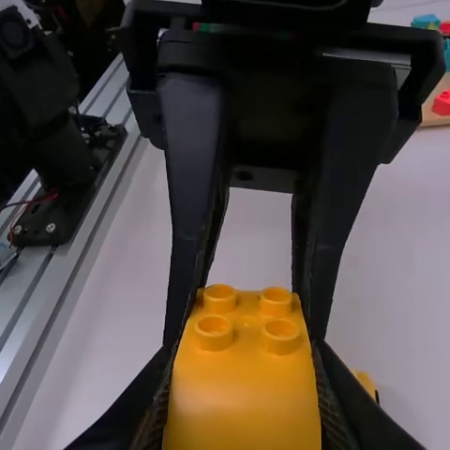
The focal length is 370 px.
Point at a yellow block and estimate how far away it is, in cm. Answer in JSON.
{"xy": [244, 394], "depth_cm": 6.9}
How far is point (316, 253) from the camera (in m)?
0.101
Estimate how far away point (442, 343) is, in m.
0.267
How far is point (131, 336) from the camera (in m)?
0.322
